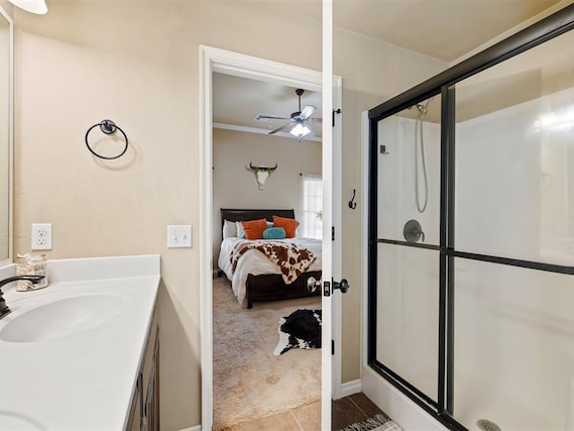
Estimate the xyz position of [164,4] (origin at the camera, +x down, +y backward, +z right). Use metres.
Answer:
(-1.13, -1.50, -0.65)

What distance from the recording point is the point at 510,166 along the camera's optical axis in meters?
1.73

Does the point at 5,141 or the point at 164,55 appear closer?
the point at 5,141

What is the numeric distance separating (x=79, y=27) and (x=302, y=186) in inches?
195

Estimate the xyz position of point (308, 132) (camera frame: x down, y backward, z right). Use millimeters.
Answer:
(-1196, -4019, 309)

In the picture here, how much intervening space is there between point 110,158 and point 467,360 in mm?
2396

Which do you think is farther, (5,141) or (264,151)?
(264,151)

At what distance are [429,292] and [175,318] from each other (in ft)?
5.18

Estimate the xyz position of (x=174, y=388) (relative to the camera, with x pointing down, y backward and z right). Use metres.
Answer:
(0.94, -1.53, -0.62)

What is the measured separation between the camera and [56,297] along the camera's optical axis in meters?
1.14

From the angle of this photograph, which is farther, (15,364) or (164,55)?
(164,55)

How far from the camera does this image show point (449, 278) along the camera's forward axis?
5.13 feet

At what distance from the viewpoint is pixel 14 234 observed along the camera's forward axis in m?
1.29

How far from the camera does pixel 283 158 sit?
19.6 ft

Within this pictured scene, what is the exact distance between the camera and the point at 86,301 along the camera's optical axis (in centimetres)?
117

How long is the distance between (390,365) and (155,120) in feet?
6.91

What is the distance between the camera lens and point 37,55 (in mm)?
1330

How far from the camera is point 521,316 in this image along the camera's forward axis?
5.66 ft

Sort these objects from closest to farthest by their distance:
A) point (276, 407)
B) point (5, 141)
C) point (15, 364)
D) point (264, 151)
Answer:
point (15, 364) → point (5, 141) → point (276, 407) → point (264, 151)

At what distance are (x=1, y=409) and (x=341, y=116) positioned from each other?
189cm

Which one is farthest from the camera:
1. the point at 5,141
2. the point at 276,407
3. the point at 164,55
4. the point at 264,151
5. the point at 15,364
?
the point at 264,151

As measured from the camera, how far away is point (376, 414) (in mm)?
1736

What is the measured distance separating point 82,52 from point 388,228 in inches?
80.6
